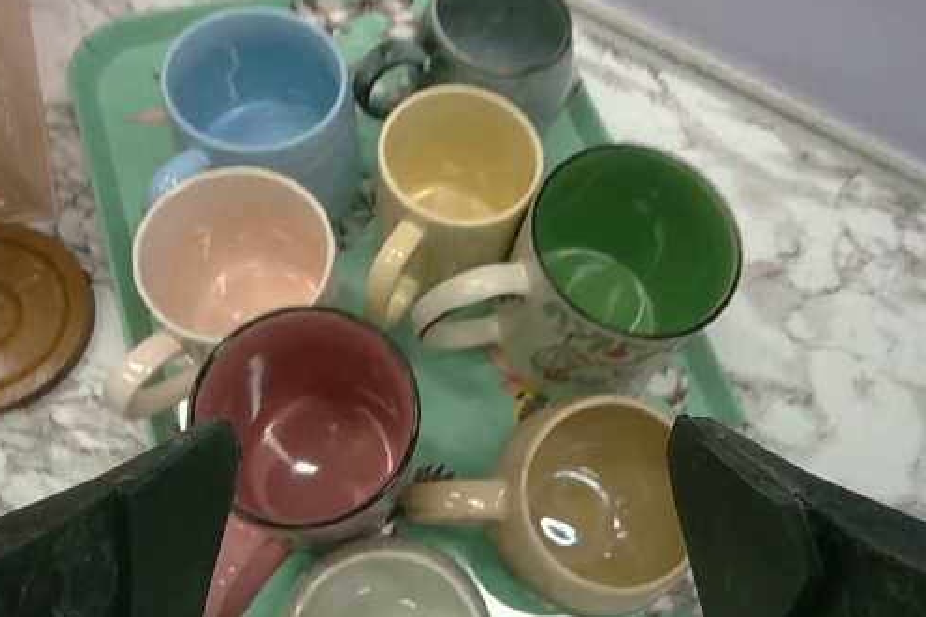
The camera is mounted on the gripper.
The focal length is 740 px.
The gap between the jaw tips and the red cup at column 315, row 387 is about 0.205 metres.
